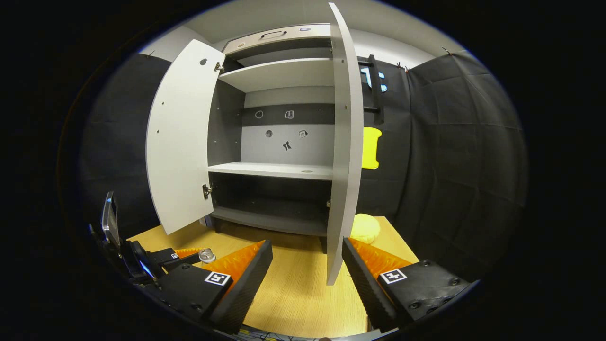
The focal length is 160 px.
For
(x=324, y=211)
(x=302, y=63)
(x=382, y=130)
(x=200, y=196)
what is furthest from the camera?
(x=382, y=130)

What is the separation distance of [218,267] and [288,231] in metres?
0.468

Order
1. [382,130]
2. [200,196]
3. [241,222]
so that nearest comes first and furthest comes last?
[200,196] < [241,222] < [382,130]

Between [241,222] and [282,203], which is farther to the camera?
[282,203]

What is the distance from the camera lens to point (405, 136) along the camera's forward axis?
873mm

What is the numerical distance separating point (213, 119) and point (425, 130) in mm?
1223

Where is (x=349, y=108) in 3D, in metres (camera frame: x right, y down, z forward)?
(0.058, -0.094, 0.168)

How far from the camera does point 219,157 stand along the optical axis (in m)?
0.568

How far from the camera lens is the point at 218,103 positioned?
0.491 meters

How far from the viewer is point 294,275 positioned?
37.9 centimetres

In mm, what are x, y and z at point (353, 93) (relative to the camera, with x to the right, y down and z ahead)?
(61, -112, 153)

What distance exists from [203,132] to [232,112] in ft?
0.711

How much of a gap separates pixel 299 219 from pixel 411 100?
1237mm

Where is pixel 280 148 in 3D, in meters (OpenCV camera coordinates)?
(-0.109, -0.140, 0.696)

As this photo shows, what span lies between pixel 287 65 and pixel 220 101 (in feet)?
1.046

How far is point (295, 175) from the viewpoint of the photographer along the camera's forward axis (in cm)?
45.6

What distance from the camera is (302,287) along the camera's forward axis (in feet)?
1.073

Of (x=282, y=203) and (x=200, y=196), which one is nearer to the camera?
(x=200, y=196)

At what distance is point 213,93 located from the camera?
434 millimetres

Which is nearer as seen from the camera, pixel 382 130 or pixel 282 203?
pixel 282 203

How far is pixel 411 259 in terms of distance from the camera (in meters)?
0.399

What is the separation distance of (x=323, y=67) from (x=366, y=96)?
577mm

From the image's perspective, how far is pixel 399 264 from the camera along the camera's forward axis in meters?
0.073
